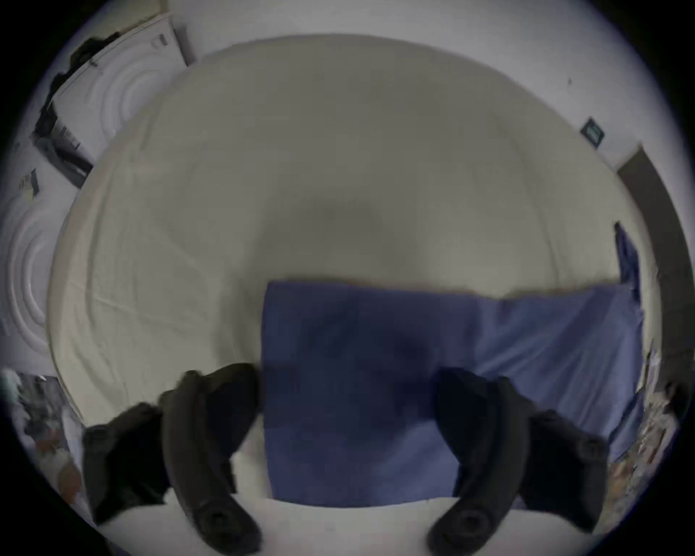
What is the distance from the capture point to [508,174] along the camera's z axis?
130mm

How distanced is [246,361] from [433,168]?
17.1 cm

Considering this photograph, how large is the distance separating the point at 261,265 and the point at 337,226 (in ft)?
0.154

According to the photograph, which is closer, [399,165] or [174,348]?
[174,348]

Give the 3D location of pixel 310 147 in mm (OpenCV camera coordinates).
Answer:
(-27, -93, 126)

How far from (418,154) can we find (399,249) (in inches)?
3.20

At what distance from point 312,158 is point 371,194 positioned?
50 millimetres

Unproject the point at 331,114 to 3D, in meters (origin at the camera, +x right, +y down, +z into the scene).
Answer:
(-0.014, -0.139, 0.137)

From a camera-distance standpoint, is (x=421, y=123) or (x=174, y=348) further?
(x=421, y=123)

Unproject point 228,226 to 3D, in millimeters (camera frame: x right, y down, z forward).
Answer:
(-73, -32, 110)

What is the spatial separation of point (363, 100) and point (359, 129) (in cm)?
5.5

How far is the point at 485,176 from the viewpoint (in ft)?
0.414

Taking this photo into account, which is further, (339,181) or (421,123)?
(421,123)

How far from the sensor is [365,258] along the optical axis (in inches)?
4.19

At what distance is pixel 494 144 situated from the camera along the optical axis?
14.0cm

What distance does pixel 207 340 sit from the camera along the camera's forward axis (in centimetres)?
9.5

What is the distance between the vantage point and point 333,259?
0.347 ft

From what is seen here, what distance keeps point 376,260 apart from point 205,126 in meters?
0.223

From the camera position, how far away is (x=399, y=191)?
4.62 inches

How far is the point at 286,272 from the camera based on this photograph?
104mm

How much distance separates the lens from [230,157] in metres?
0.124
